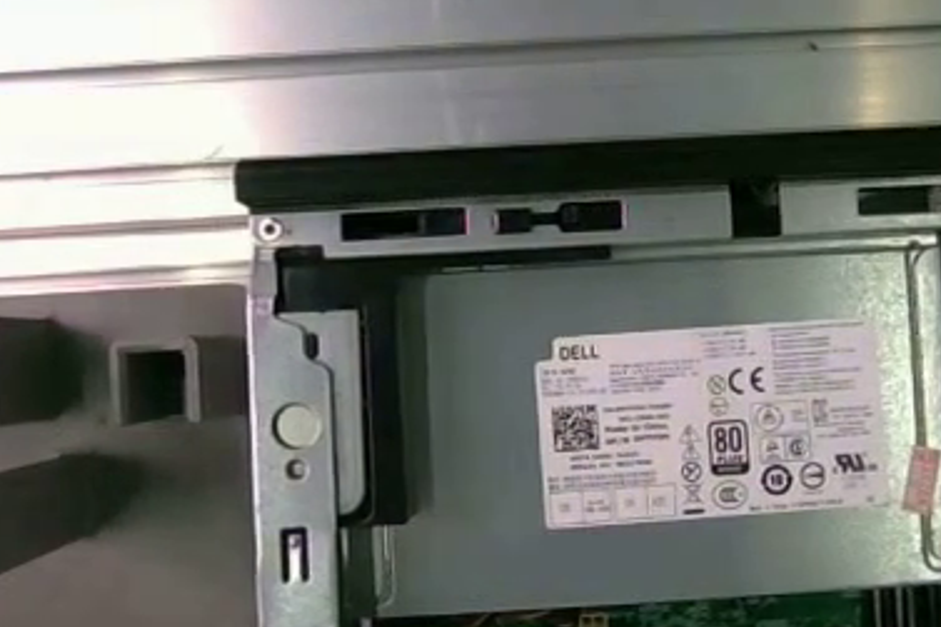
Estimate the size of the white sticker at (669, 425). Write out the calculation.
Physical size ≈ 7.7 cm
Edges: (539, 435), (880, 411)
Apparent size = sqrt((880 - 539)^2 + (435 - 411)^2) = 342 px
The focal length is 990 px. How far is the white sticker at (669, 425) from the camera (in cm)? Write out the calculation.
Depth = focal length * physical size / apparent size = 990 * 7.7 / 342 = 22.3 cm
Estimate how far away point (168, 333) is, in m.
0.37
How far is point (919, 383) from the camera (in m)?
0.22
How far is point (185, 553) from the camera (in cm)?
37.0
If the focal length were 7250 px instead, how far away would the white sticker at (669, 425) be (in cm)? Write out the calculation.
Depth = focal length * physical size / apparent size = 7250 * 7.7 / 342 = 163.2 cm
